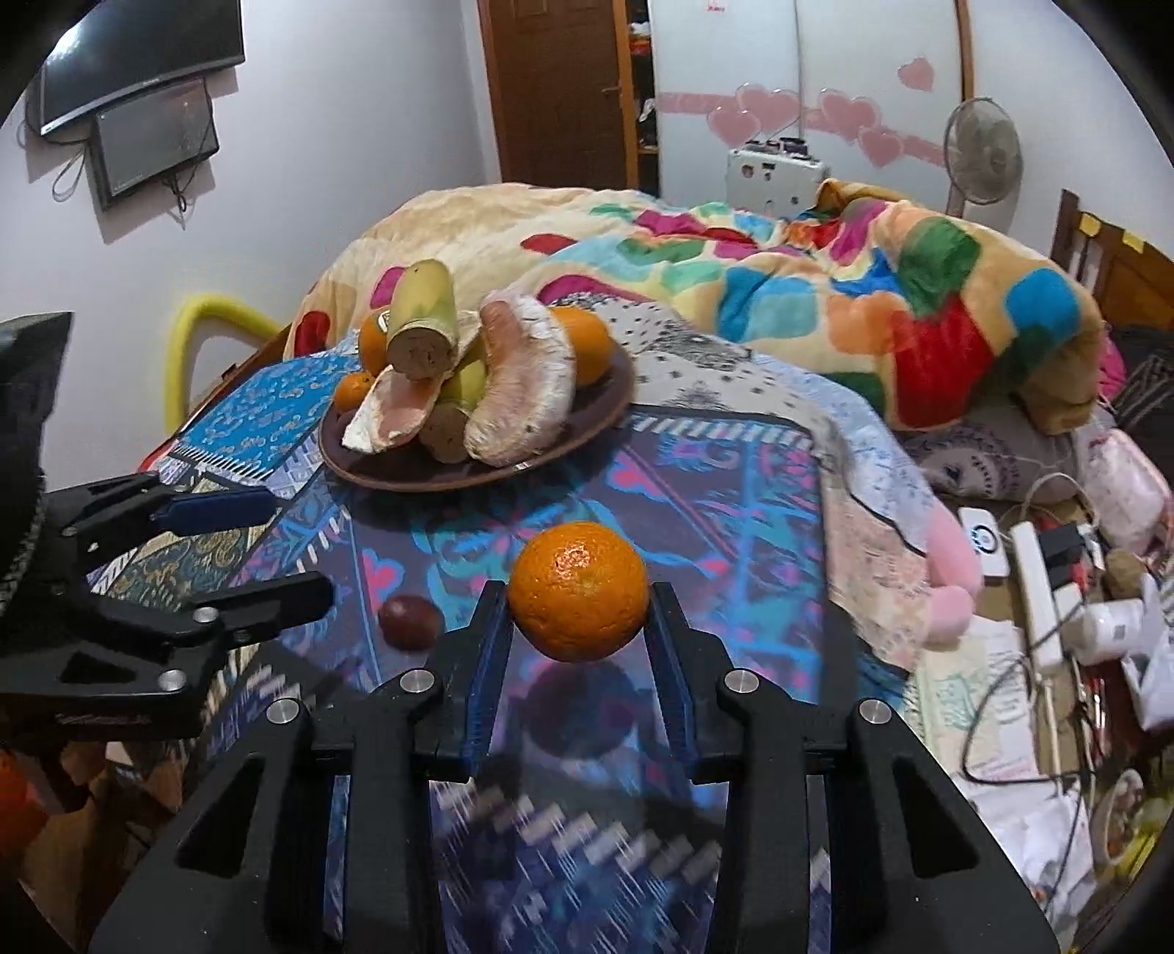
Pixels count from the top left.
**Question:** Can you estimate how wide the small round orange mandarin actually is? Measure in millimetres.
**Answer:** 35

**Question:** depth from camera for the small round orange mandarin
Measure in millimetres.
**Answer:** 104

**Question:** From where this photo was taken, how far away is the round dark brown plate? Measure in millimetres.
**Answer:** 208

